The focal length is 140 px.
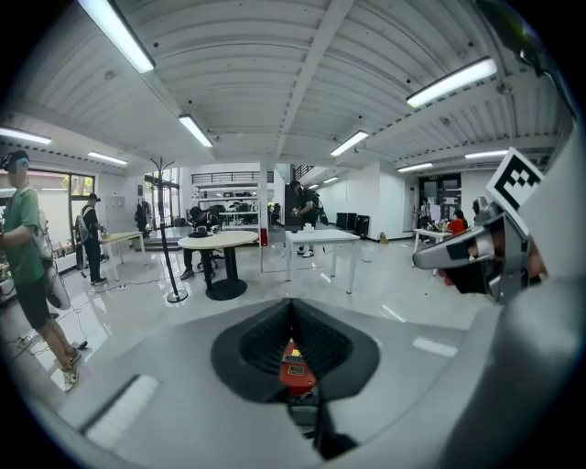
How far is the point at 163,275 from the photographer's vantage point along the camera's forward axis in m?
1.834

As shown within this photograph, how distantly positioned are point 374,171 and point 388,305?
4185 millimetres

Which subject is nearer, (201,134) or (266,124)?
(201,134)

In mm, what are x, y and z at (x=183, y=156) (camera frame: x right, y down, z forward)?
(-3074, -2271, 3081)

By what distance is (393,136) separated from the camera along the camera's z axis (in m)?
1.987

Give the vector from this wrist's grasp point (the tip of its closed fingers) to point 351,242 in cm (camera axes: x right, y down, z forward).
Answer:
(64.6, 2.4, 132.5)

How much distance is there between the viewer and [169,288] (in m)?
1.526

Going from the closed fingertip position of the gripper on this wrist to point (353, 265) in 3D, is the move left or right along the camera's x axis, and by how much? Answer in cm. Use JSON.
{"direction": "right", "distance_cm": 71.9}

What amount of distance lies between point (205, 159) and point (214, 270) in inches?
131.37

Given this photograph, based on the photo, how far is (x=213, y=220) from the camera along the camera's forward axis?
2.195 metres

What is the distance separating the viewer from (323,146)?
3.230m

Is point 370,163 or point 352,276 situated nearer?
point 352,276

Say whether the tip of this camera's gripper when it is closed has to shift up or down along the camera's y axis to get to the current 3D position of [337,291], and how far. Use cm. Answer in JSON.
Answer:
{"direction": "down", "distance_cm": 66.5}

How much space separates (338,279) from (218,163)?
433.9cm

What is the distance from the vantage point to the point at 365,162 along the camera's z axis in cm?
399.4

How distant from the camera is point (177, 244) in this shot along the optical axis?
3396mm

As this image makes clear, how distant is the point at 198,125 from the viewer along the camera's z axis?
1600 mm

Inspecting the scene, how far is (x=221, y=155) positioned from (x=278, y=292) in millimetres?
3989

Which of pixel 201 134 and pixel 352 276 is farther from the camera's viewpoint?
pixel 201 134

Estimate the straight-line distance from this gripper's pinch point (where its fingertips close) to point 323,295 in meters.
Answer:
1.660

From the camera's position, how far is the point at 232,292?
1593 mm

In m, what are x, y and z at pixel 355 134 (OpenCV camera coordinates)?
(1.110, -1.730, 1.942)

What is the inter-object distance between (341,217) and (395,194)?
204.6 centimetres

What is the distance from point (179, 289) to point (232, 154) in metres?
3.679

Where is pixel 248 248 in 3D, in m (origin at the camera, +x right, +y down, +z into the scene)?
(-1.099, 0.354, 3.523)

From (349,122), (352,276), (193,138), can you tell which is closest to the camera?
(352,276)

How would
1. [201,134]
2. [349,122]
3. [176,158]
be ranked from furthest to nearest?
[176,158]
[349,122]
[201,134]
